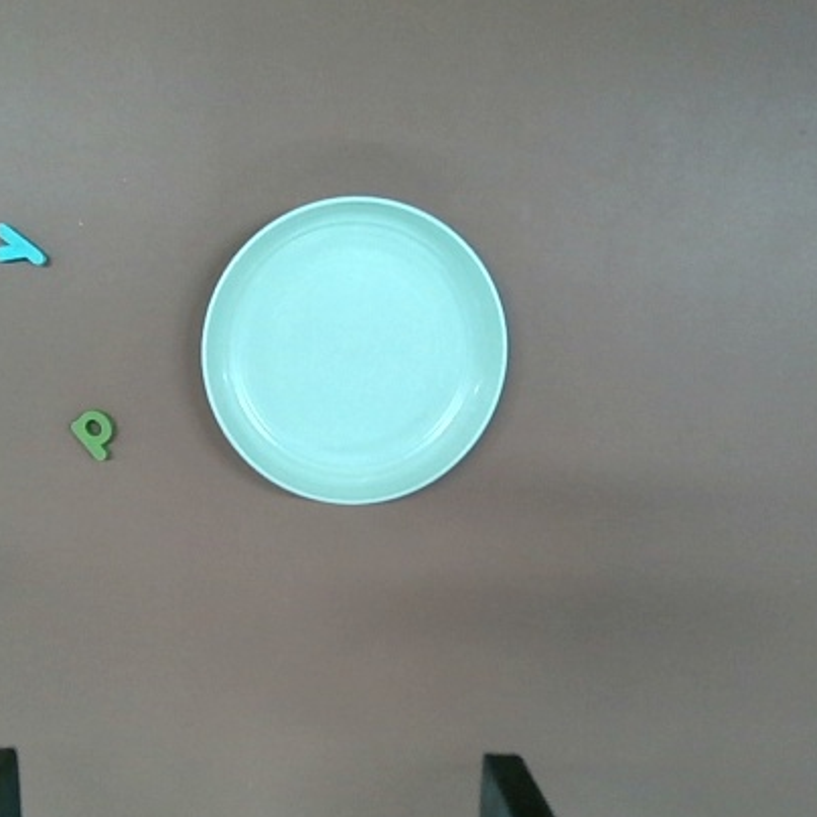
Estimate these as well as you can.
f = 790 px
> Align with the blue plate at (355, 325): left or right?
That's right.
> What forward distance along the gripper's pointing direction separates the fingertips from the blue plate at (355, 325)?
Estimated 376 millimetres.
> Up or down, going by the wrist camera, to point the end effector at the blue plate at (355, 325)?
I'd say up.
